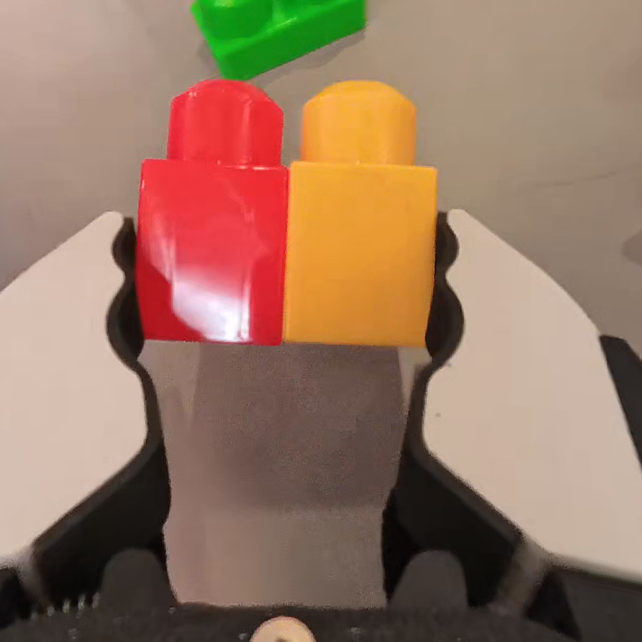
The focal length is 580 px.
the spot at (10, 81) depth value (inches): 9.3
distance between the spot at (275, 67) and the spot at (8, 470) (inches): 7.8
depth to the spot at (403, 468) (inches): 3.1
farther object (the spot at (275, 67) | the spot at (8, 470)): spot at (275, 67)
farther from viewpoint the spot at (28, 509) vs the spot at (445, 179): spot at (445, 179)
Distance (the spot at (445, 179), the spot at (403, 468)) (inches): 5.8
